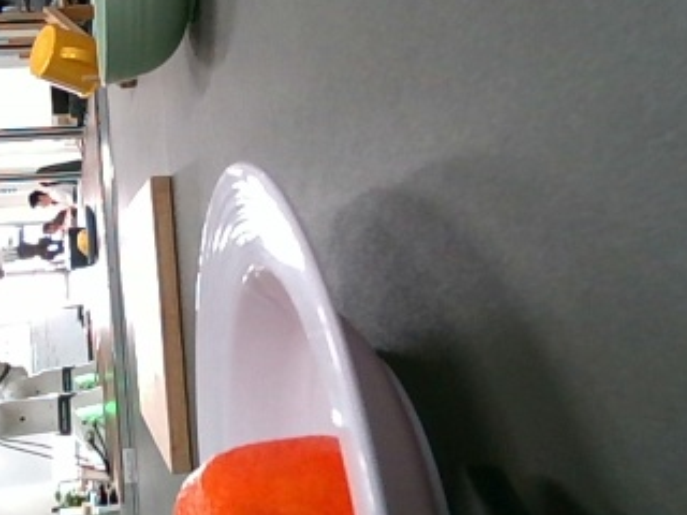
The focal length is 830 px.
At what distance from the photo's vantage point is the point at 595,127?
13.9 centimetres

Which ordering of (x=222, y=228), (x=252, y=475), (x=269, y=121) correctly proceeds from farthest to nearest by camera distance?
(x=269, y=121) → (x=222, y=228) → (x=252, y=475)

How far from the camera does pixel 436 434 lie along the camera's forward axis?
0.684 feet

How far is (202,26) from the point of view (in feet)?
1.538

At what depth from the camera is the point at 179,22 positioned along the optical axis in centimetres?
47.9

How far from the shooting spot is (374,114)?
0.752 ft

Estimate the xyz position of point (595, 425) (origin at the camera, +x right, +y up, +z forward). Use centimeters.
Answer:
(4.2, -2.8, 14.8)

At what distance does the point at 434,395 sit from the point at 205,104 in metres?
0.316

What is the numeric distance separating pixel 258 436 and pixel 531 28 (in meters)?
0.195

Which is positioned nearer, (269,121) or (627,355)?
(627,355)

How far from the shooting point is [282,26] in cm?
31.0

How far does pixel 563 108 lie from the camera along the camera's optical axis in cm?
14.7

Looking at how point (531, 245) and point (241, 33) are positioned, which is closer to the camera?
point (531, 245)

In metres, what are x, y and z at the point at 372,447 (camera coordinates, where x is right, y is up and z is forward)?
(0.004, -0.032, 0.143)

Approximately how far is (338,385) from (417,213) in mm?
69

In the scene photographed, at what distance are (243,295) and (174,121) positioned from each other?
1.178ft

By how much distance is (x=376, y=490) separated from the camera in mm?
139

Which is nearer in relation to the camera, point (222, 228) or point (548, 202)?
point (548, 202)

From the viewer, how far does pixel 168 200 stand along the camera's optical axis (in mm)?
661

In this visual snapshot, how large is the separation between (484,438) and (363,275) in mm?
74

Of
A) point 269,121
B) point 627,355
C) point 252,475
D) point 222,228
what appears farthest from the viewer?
point 269,121

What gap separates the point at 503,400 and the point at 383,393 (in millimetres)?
26

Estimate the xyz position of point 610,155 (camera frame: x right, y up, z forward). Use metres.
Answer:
(0.042, 0.016, 0.136)
